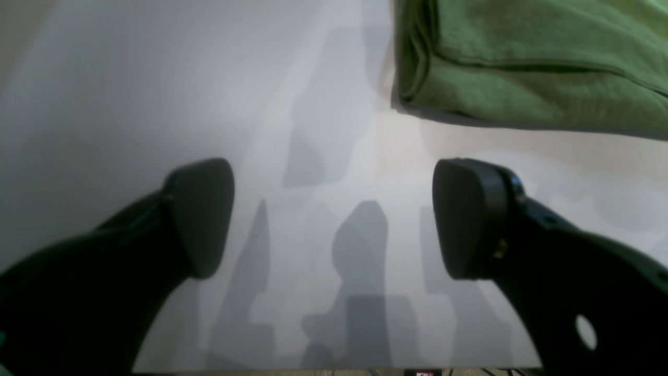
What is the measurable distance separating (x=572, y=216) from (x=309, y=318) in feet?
0.559

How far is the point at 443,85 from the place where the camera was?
15.4 centimetres

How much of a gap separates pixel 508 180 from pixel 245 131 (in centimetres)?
13.3

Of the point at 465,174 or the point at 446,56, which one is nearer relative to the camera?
the point at 465,174

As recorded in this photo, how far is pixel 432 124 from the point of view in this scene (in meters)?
0.168

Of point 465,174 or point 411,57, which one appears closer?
point 465,174

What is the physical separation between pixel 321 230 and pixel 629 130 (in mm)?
205

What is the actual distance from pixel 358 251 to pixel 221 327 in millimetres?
84

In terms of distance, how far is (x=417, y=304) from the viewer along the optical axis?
0.529 ft

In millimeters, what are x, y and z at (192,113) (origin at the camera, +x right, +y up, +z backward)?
(-81, 43, -156)

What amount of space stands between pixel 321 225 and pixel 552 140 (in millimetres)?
153

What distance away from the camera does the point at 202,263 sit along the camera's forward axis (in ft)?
0.255

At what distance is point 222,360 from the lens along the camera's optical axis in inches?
5.93

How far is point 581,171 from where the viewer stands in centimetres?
17.6

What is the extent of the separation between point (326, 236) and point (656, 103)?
8.44 inches

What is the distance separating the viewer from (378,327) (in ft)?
0.521

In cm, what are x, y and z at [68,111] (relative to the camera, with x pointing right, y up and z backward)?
(-14.7, 4.3, -15.1)

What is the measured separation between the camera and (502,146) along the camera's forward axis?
17.2cm

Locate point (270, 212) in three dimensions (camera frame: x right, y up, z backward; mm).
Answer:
(-38, -12, -157)

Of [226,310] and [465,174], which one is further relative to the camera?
[226,310]

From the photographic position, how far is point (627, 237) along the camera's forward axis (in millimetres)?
176
